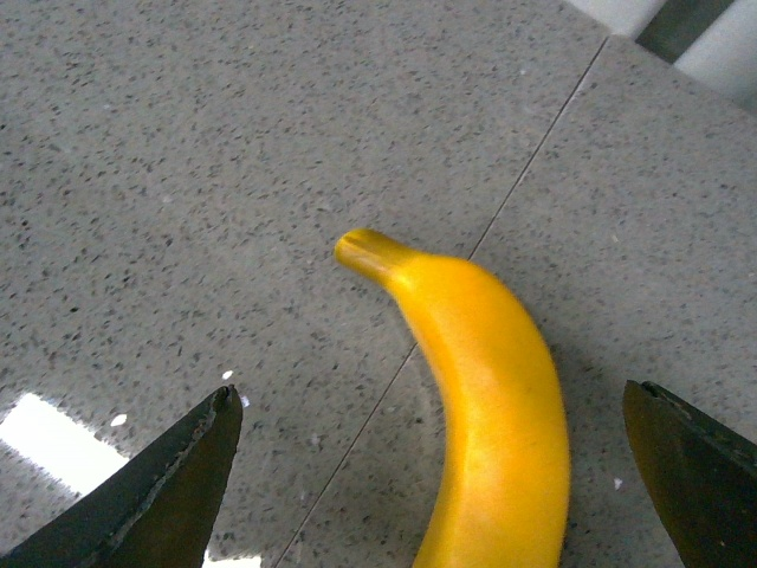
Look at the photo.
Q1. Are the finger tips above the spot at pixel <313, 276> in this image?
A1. No.

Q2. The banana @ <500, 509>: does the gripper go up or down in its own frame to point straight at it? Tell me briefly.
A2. Go down.

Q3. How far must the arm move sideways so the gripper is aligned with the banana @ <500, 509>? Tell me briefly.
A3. I'd say 0.025 meters right.

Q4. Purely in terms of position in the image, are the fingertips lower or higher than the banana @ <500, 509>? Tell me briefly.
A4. The fingertips are higher in the image.

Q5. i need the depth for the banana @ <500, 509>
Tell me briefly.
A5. The camera is 0.128 meters from the banana @ <500, 509>.

